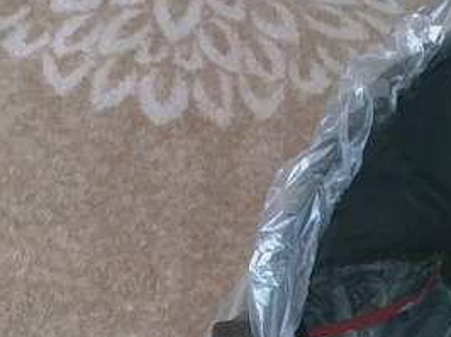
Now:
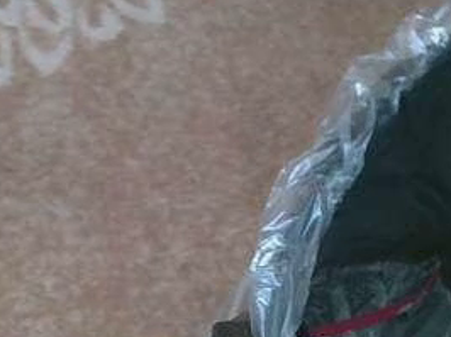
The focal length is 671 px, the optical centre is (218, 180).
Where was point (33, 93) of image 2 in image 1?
[249, 135]
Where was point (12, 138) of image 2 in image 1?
[231, 173]
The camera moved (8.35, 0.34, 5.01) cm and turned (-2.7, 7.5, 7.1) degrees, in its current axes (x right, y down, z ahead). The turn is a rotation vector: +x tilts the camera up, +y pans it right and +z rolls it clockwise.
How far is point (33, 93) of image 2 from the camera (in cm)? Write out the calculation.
Same point in image 1: (249, 135)
Lens distortion: small
Corrected for the turn = (249, 135) rotated by (2.7, -7.5, -7.1) degrees = (153, 105)
Parallax in x = 153 − 33 = 120 px
Pixels from centre = 153 − 218 = -65 px
Depth = (focal length × move right − pixels from centre × move ahead) ÷ parallax = (671 × 8.35 − (-65) × 5.01) ÷ 120 = (5602.85 − (-325.65)) ÷ 120 = 5928.5 ÷ 120 = 49.4 cm
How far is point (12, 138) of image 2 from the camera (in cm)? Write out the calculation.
Same point in image 1: (231, 173)
Lens distortion: small
Corrected for the turn = (231, 173) rotated by (2.7, -7.5, -7.1) degrees = (140, 145)
Parallax in x = 140 − 12 = 128 px
Pixels from centre = 140 − 218 = -78 px
Depth = (focal length × move right − pixels from centre × move ahead) ÷ parallax = (671 × 8.35 − (-78) × 5.01) ÷ 128 = (5602.85 − (-390.78)) ÷ 128 = 5993.63 ÷ 128 = 46.8 cm
